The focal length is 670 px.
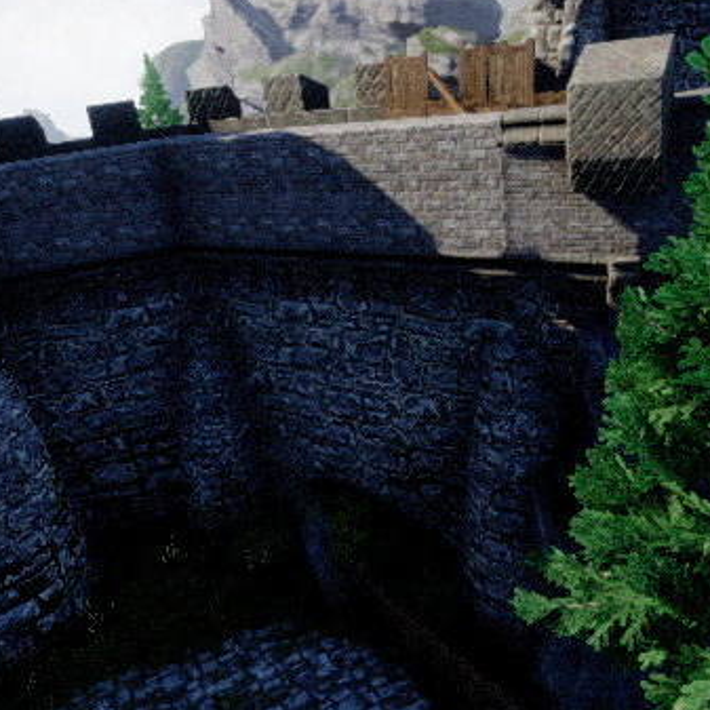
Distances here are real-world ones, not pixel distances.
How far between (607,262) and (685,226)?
1.43m

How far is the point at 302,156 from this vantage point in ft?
45.5

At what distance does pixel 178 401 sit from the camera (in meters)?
18.8

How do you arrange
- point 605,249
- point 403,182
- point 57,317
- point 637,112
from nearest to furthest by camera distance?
point 637,112, point 605,249, point 403,182, point 57,317

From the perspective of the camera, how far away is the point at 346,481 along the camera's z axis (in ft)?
59.3

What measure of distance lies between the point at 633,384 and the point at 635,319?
1440mm

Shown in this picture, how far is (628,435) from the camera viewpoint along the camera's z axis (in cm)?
776

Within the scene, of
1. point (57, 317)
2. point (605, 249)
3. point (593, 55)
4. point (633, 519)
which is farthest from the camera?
point (57, 317)

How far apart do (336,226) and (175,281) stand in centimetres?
536

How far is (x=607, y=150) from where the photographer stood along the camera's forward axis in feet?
34.3

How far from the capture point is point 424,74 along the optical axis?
15.8 m

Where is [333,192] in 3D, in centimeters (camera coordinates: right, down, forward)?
(-47, -345, 1388)

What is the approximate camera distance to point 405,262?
14.0m

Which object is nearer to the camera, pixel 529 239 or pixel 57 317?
pixel 529 239

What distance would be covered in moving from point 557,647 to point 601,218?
816cm

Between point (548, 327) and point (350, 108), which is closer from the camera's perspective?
point (548, 327)

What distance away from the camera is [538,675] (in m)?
14.0

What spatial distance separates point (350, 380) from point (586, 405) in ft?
18.2

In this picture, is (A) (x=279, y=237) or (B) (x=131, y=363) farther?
(B) (x=131, y=363)

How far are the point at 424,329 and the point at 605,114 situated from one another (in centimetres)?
604

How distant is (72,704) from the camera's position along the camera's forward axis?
47.6ft

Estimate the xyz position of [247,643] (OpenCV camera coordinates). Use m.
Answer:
(-2.43, 6.32, 15.55)

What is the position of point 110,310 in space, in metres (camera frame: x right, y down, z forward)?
(-6.42, -1.22, 17.29)
